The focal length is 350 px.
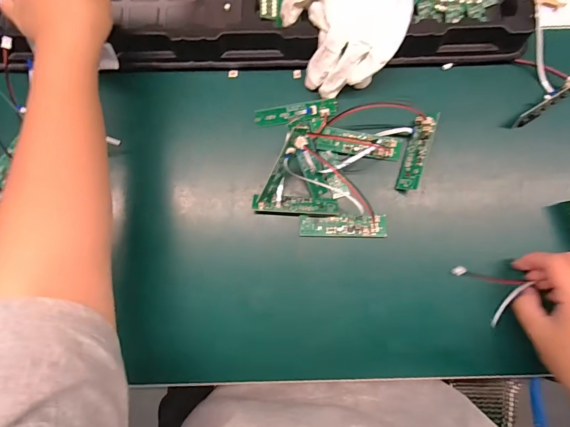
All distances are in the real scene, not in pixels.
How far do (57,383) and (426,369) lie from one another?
0.282m

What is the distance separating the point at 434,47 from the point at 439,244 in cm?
19.7

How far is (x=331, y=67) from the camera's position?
1.114 feet

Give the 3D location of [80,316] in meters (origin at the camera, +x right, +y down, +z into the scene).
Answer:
(-0.128, 0.064, 0.224)

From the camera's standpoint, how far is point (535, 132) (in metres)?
0.357

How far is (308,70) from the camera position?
0.355 m

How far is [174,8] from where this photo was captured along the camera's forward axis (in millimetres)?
375

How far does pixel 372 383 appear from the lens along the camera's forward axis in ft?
1.118

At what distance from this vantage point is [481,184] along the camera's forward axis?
13.88 inches

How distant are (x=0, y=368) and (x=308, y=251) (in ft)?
0.765

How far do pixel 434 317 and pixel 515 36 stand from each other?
0.929 ft

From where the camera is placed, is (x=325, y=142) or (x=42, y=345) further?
(x=325, y=142)

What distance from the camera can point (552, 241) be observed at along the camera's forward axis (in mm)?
347

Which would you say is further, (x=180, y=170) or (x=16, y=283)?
(x=180, y=170)

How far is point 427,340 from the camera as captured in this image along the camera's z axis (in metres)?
0.325

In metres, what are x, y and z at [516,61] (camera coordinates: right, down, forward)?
(0.240, -0.158, 0.362)

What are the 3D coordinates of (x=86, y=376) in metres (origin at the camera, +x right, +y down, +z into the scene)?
(-0.109, 0.089, 0.197)

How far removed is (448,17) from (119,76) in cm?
34.7

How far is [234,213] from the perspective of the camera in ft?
1.158

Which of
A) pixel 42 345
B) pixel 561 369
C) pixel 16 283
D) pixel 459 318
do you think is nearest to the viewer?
pixel 42 345

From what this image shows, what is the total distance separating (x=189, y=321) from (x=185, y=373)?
4.4 centimetres

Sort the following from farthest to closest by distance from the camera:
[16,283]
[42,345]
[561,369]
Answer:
[561,369] → [16,283] → [42,345]

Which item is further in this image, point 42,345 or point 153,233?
point 153,233
